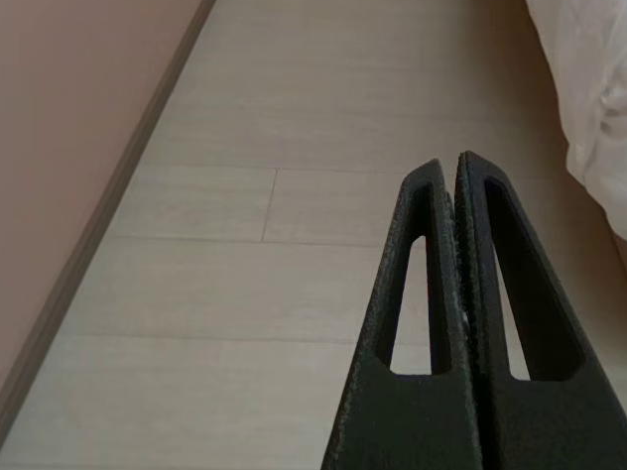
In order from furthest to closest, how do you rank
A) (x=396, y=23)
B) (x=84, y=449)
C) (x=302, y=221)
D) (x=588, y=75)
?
(x=396, y=23) > (x=302, y=221) > (x=84, y=449) > (x=588, y=75)

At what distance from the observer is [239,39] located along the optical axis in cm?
161.4

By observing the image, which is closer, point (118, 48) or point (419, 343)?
point (419, 343)

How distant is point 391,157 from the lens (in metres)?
1.25

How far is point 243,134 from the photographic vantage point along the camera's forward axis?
4.302ft

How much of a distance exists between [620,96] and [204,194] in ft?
2.54

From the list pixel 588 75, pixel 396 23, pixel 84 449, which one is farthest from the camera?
pixel 396 23

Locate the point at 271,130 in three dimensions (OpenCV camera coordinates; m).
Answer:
(-0.080, -0.213, 1.322)

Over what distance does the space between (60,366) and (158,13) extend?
74.6 centimetres

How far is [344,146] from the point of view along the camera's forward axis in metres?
1.28

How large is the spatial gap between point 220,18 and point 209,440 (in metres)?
1.19

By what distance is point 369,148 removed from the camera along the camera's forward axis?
49.99 inches

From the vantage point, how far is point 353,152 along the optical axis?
1.26 meters

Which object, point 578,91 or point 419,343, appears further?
point 419,343

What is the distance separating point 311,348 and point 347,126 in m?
0.55

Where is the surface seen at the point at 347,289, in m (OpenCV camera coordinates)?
(0.057, 0.083, 1.010)

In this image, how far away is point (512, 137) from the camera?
4.227ft

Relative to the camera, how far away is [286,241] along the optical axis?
3.568ft

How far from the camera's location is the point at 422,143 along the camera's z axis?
1277 mm

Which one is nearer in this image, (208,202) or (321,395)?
(321,395)

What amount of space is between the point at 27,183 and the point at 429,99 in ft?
2.74

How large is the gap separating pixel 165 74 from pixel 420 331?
815 mm

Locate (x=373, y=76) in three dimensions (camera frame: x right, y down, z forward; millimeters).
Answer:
(142, -366, 1471)
